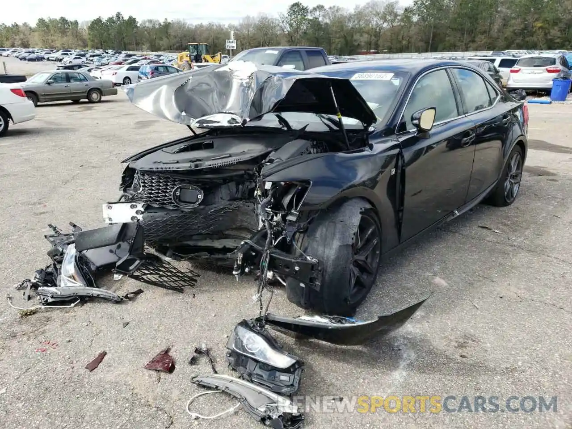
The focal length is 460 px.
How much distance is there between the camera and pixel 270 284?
141 inches

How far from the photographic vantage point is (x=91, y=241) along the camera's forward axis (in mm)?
3484

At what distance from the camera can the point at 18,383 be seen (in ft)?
8.52

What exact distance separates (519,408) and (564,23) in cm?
7199

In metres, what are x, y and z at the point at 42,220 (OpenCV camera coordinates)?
(-2.77, 0.07, 5.20)

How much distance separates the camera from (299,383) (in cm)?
245

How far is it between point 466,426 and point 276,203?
5.28ft

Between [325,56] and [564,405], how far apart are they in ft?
34.4

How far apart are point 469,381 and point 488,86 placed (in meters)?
3.52

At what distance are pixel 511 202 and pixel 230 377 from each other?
4.34 m

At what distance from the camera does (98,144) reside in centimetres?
1024

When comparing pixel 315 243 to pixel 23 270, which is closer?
pixel 315 243

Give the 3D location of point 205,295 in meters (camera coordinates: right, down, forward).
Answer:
(-0.63, 0.63, 3.53)

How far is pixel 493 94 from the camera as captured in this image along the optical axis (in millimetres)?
4980

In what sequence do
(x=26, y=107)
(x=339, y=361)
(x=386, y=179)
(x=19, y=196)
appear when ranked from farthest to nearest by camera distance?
(x=26, y=107) → (x=19, y=196) → (x=386, y=179) → (x=339, y=361)

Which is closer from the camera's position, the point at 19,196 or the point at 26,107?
the point at 19,196

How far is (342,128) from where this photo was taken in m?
3.30

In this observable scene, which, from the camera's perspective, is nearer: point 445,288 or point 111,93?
point 445,288

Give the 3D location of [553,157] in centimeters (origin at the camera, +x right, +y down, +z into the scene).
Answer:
(474, -102, 809)

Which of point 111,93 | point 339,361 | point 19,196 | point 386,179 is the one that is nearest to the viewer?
point 339,361

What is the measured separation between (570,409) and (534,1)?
78.6 metres

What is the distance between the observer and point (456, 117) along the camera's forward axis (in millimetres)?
4148

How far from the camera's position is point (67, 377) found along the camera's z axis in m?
2.64
